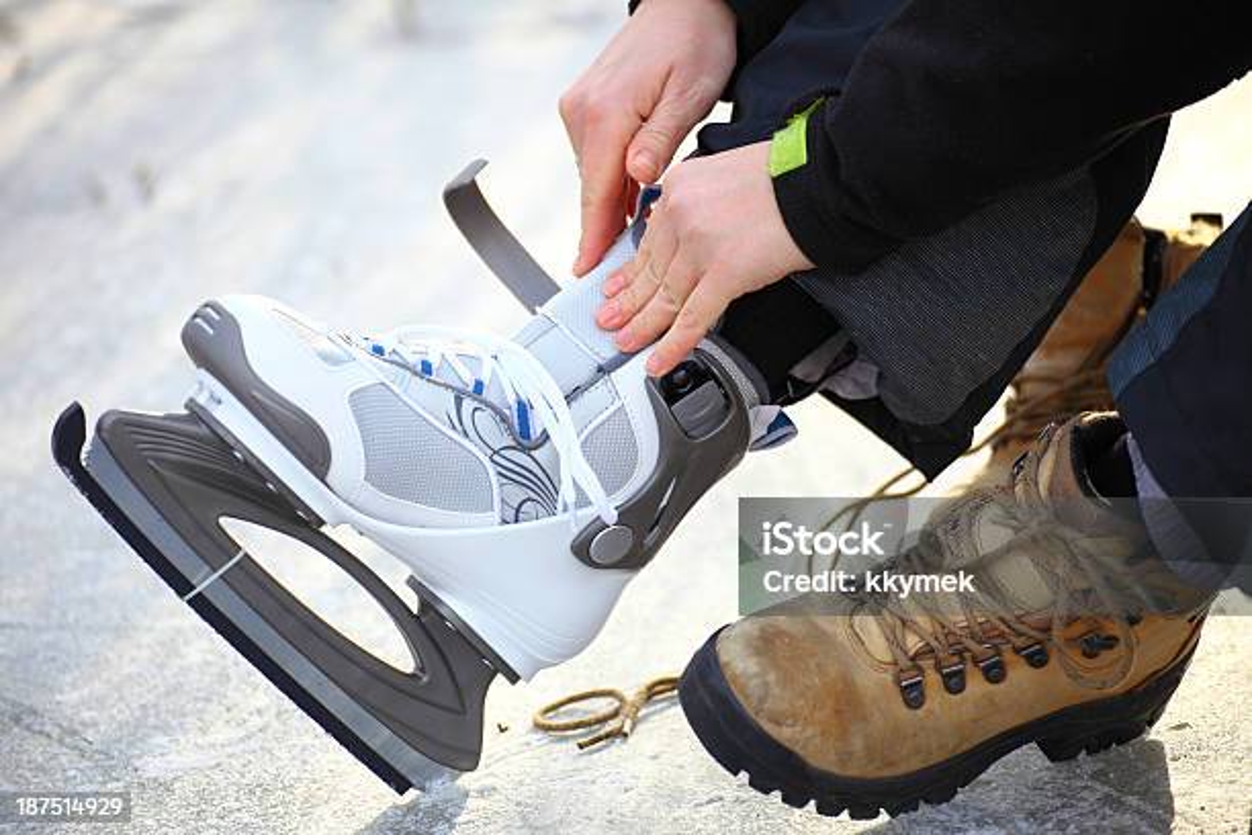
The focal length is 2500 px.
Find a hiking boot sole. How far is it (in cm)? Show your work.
Position in the image: (917, 784)
Edge pixels: (708, 752), (1150, 727)
Size in pixels = √((1150 − 708)² + (752 − 727)²) = 443 px
Physical size ≈ 23.2 cm
Distance from the camera = focal length × physical size / size in pixels = 2500 × 23.2 / 443 = 130.9 cm
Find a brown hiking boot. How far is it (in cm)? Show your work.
Position in the image: (958, 653)
Edge pixels: (712, 752), (1163, 563)
Size in pixels = √((1163 − 712)² + (752 − 563)²) = 489 px
Physical size ≈ 25.7 cm
Distance from the camera = focal length × physical size / size in pixels = 2500 × 25.7 / 489 = 131.4 cm
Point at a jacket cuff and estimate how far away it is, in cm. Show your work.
Position in the image: (819, 195)
Edge pixels: (788, 119), (852, 271)
Size in pixels = √((852 − 788)² + (271 − 119)²) = 165 px
Physical size ≈ 8.4 cm
Distance from the camera = focal length × physical size / size in pixels = 2500 × 8.4 / 165 = 127.3 cm
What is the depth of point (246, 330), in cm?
134.0
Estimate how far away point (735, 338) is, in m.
1.36
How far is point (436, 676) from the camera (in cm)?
135.2
